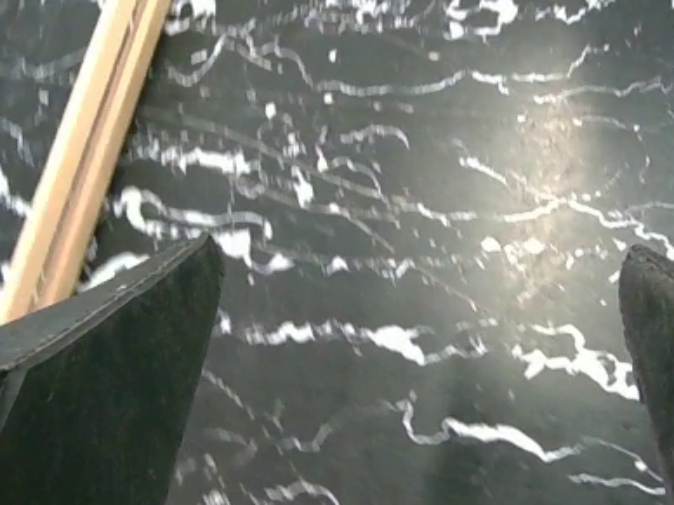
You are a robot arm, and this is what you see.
<question>What is the fingertip distance to the wooden stick @ x=30, y=255? Measure in centimeters. Tell me briefly.</question>
<answer>approx 30.1 cm</answer>
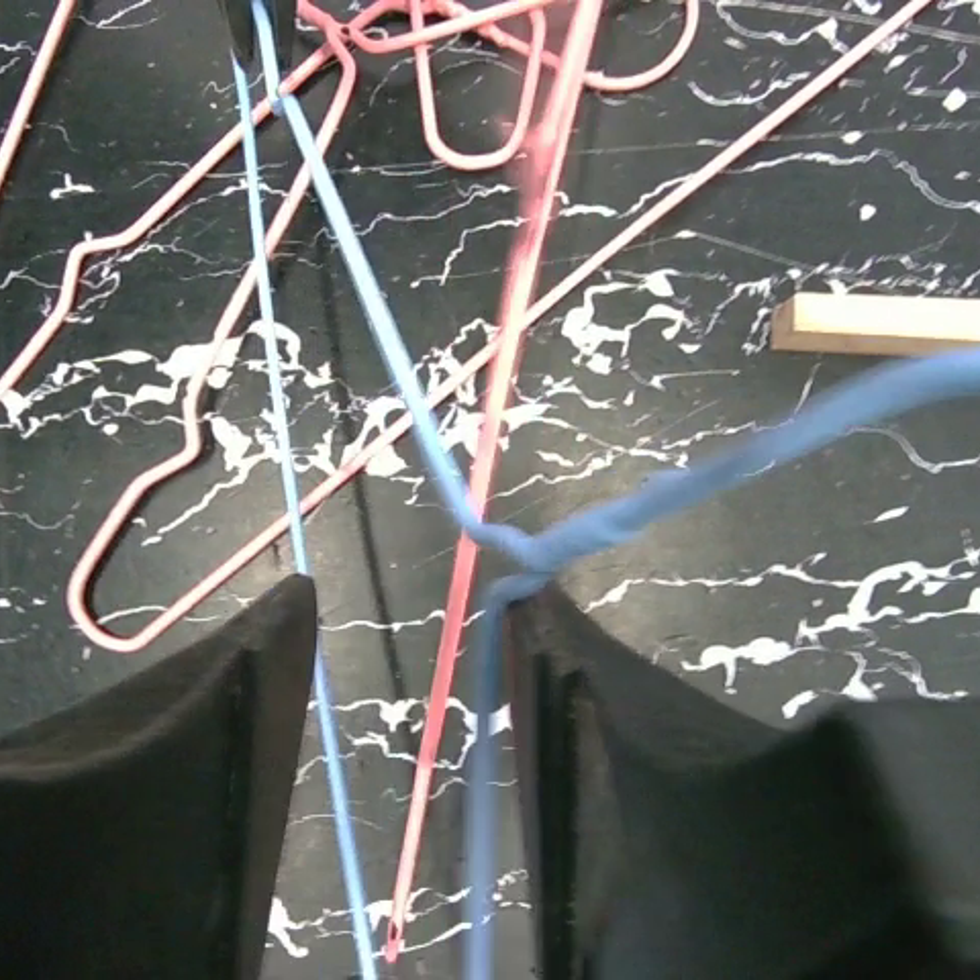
<question>What is the fingertip distance to the wooden stick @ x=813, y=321? Measure in centimeters. Tell me briefly.</question>
<answer>approx 16.8 cm</answer>
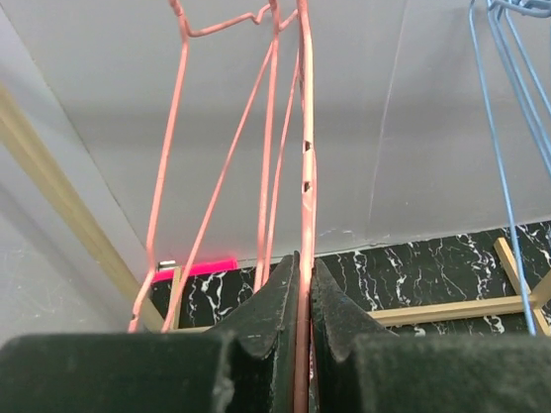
<question>What is the fingertip distance to the wooden stick @ x=18, y=135? Measure in centimeters. Tell me briefly.</question>
<answer>approx 27.5 cm</answer>
